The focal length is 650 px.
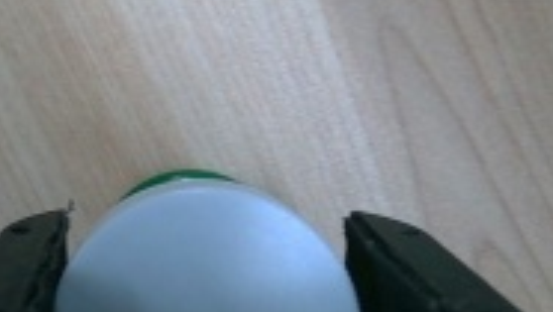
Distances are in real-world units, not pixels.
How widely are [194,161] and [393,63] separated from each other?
1.75 inches

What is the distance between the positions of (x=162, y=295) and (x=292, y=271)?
0.050 ft

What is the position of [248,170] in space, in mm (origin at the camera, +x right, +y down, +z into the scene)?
(-6, 3, 135)

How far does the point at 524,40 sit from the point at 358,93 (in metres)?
0.03

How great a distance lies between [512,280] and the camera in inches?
5.69

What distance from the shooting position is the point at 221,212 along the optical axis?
74mm

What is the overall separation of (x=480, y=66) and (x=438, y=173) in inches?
0.89

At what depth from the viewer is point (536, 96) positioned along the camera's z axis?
0.472 ft

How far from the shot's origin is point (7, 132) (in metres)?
0.13

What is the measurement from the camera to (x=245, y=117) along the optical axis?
13.4 cm

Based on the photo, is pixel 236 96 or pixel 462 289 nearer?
pixel 462 289

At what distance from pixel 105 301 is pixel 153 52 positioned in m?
0.07

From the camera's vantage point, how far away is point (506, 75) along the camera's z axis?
0.469ft

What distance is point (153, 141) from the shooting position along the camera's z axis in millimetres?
131

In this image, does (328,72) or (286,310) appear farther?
(328,72)

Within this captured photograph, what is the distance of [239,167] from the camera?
13.4cm

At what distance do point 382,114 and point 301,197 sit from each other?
0.02m

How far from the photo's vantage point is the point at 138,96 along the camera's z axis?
0.428 feet

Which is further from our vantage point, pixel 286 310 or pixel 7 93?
pixel 7 93

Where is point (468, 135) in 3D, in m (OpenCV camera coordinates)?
(0.038, -0.004, 0.142)

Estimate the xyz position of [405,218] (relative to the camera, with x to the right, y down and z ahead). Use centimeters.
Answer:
(2.6, 1.3, 14.0)
